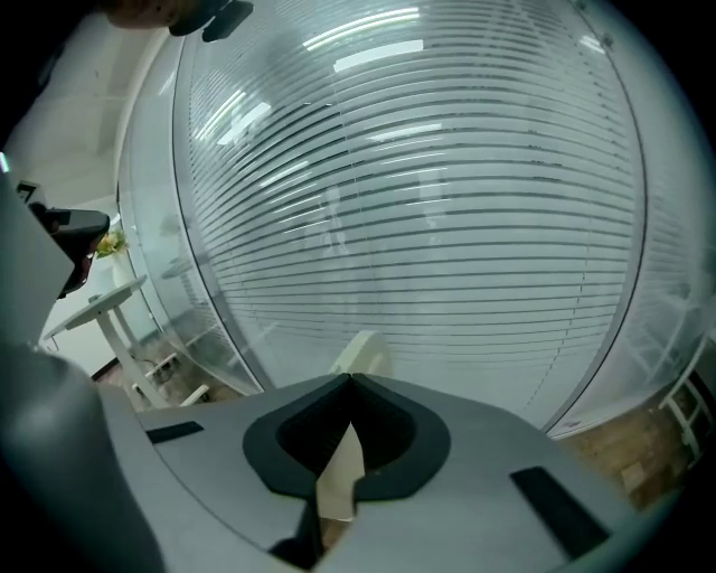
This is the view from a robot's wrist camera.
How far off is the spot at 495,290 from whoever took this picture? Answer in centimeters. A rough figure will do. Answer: Roughly 21cm.
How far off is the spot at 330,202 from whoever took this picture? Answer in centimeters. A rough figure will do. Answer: Roughly 23cm.
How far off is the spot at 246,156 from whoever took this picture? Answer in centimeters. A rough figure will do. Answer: Roughly 24cm.
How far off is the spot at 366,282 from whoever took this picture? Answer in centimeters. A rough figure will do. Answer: Roughly 28cm.
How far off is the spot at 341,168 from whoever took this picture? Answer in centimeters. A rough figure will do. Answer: Roughly 21cm.
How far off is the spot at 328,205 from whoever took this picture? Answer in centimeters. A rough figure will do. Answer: Roughly 24cm.
